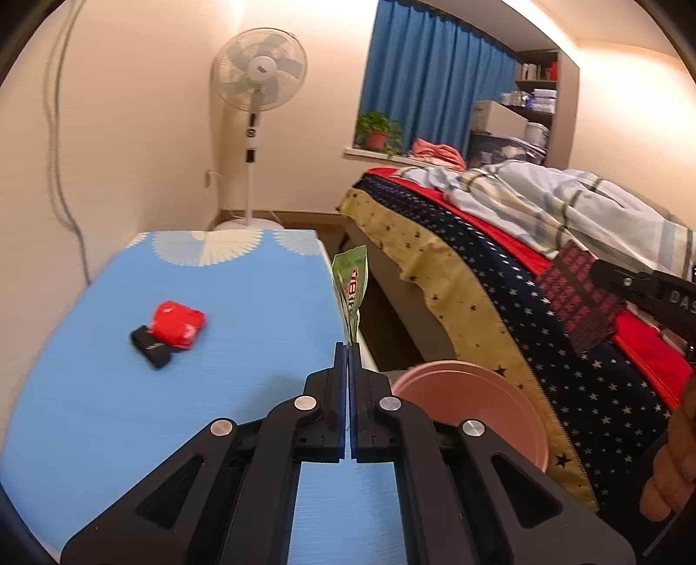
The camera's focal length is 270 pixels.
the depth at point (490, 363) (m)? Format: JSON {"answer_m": 0.39}
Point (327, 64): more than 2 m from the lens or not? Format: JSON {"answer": false}
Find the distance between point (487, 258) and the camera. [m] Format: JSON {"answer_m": 0.42}
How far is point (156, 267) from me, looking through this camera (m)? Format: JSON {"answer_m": 0.41}
